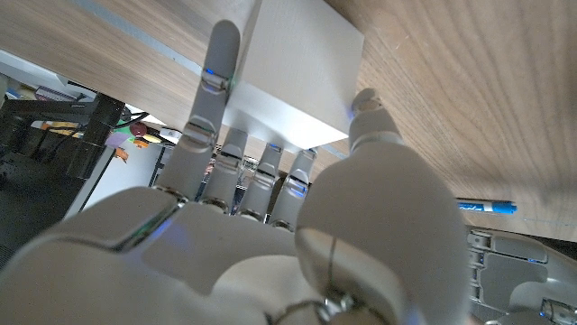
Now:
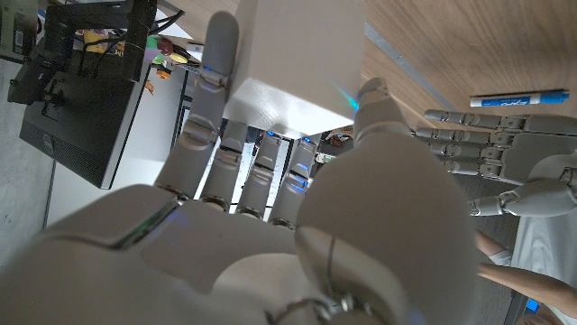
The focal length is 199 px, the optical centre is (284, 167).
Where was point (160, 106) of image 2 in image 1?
[134, 174]
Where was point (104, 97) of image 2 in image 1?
[52, 184]
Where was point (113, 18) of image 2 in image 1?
[74, 116]
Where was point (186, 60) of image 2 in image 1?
[159, 141]
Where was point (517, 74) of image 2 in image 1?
[467, 188]
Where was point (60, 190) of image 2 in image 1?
out of view
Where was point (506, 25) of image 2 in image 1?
[447, 159]
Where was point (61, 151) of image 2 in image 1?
out of view
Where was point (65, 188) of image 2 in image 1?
out of view
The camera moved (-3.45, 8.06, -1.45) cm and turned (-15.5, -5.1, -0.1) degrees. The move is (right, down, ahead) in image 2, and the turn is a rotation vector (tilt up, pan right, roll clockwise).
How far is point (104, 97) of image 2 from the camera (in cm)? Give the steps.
Match in image 1: (52, 184)
Lens distortion: small, but non-square pixels can throw off triangulation
Depth ~ 60.4 cm
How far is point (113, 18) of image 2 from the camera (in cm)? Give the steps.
Match in image 1: (74, 116)
Lens distortion: small, but non-square pixels can throw off triangulation
Depth ~ 42.2 cm
